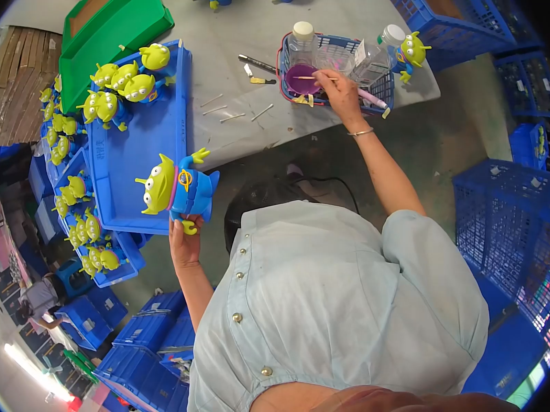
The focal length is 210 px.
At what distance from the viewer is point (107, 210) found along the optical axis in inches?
22.78

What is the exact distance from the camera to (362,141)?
0.356 m

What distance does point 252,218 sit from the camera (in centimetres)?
40.5

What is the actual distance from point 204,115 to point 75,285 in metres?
2.473

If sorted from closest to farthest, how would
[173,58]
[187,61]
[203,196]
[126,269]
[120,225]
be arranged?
[203,196] < [173,58] < [187,61] < [120,225] < [126,269]

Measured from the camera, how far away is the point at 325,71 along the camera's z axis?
339 millimetres

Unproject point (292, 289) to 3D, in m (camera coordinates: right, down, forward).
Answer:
(0.016, 0.076, 0.182)

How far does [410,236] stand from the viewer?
21.4 cm

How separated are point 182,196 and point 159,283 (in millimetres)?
1778

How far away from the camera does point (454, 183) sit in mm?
1256

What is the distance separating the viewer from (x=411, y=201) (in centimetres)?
33.1

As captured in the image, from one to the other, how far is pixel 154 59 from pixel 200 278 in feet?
1.762

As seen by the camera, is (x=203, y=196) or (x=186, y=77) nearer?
(x=203, y=196)

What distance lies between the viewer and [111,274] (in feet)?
2.498

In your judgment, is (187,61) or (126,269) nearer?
(187,61)

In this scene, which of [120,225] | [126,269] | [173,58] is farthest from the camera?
[126,269]

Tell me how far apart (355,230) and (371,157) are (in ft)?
0.454

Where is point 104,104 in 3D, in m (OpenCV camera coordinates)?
(-0.470, -0.288, 0.393)

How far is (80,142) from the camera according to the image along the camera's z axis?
0.613 metres

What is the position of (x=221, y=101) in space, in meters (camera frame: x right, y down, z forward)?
(-0.145, -0.287, 0.517)

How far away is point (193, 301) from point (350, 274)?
351 mm

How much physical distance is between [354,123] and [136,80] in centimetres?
52.2

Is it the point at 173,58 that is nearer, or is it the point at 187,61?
the point at 173,58
